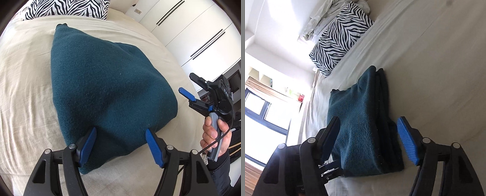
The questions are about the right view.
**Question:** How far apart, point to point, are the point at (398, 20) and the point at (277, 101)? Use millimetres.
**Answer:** 2970mm

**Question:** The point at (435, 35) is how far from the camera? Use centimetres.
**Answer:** 18.2cm

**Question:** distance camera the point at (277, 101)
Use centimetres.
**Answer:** 213.0cm

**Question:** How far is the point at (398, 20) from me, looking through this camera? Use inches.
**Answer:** 12.8in

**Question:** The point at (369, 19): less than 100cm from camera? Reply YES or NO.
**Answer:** YES

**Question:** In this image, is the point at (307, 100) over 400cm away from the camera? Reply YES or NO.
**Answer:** NO

